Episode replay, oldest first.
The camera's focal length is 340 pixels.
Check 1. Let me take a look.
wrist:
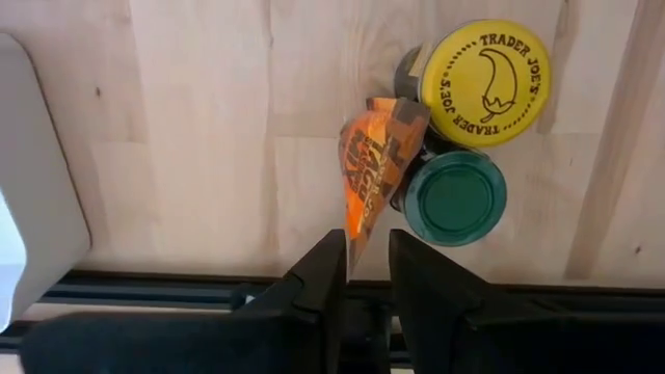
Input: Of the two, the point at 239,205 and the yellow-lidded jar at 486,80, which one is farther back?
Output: The point at 239,205
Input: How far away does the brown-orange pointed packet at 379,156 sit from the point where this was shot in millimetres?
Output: About 155 mm
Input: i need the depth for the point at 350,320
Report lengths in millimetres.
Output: About 231 mm
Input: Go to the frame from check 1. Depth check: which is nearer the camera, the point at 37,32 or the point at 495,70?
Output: The point at 495,70
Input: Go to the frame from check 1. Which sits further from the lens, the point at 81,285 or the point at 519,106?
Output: The point at 81,285
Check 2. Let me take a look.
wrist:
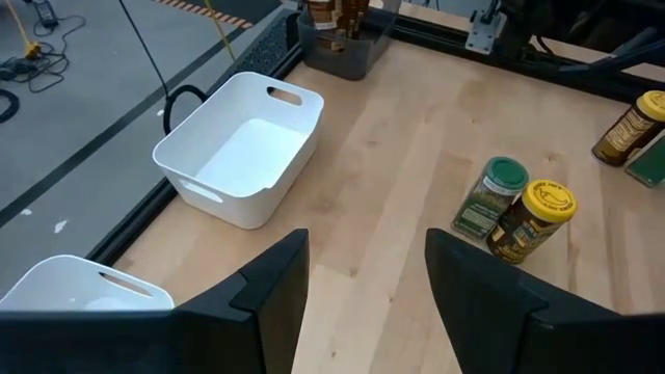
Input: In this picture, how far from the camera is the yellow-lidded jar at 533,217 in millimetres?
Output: About 340 mm
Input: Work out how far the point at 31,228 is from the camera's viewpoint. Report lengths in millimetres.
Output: About 1309 mm
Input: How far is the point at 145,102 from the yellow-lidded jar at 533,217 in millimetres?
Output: About 1964 mm
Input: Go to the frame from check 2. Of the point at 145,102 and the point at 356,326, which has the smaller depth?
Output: The point at 356,326
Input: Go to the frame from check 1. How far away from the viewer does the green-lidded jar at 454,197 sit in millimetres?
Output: About 141 mm
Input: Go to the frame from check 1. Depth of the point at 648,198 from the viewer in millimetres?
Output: About 252 mm
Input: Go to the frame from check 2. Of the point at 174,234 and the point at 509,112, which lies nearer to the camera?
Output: The point at 174,234
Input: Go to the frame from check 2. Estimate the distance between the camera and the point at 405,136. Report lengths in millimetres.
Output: About 533 mm
